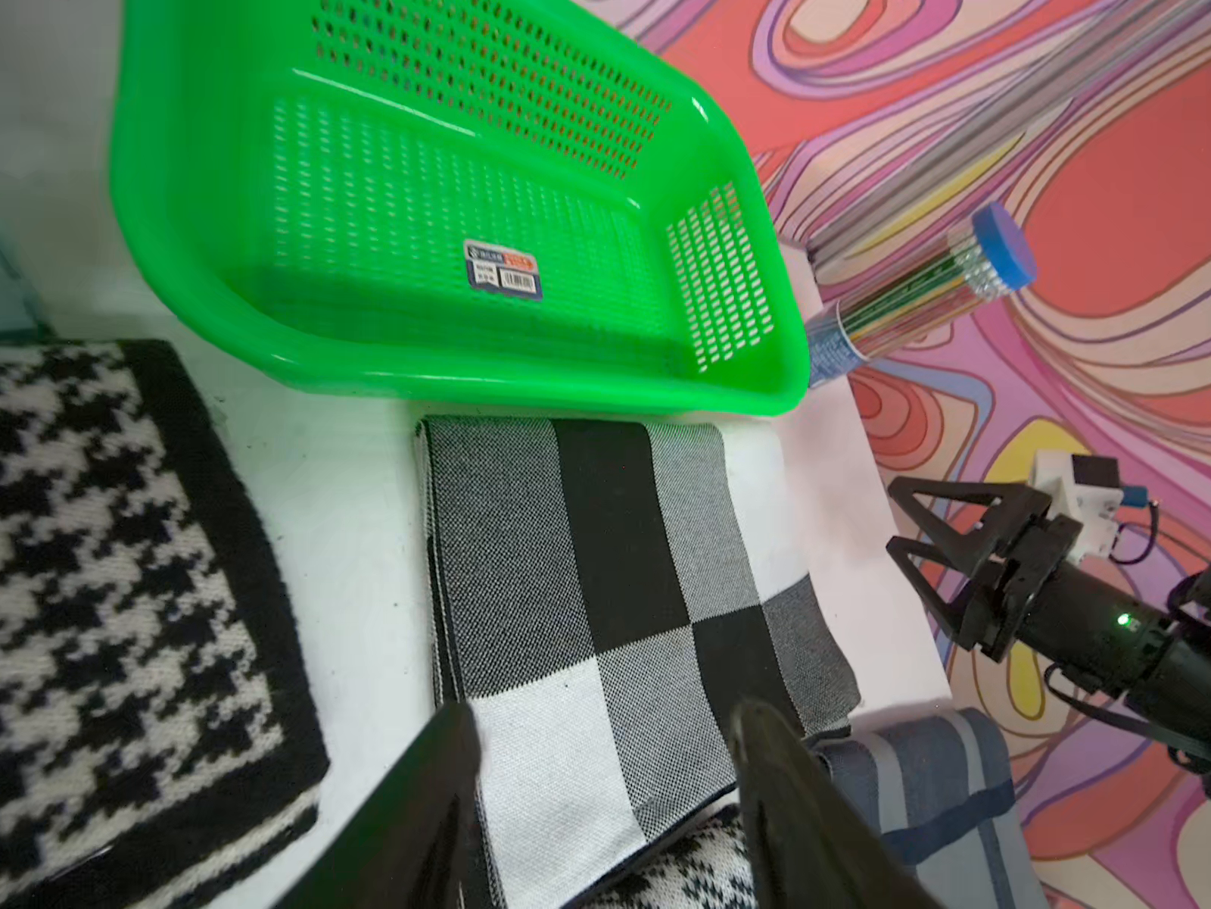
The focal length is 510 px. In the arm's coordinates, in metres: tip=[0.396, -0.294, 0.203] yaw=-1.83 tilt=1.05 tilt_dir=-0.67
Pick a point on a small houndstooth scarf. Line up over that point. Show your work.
Small houndstooth scarf: pixel (55, 565)
Where the gripper would land: (371, 722)
Offset right in the picture ≈ -0.113 m
Offset up in the picture ≈ 0.044 m
Picture right, in the arm's axes = (cos(yaw), sin(yaw)) = (cos(-1.83), sin(-1.83)) = (-0.256, -0.967)
Picture up, in the arm's axes = (-sin(yaw), cos(yaw)) = (0.967, -0.256)
Move = offset right * picture right + offset up * picture up = -0.113 * (-0.256, -0.967) + 0.044 * (0.967, -0.256) = (0.071, 0.098) m
Goal = tip + move = (0.396, -0.294) + (0.071, 0.098) = (0.467, -0.196) m
Distance to move = sqrt(0.071^2 + 0.098^2) = 0.121 m
Lined up already (within 0.02 m)? 0.121 >= 0.02, so no
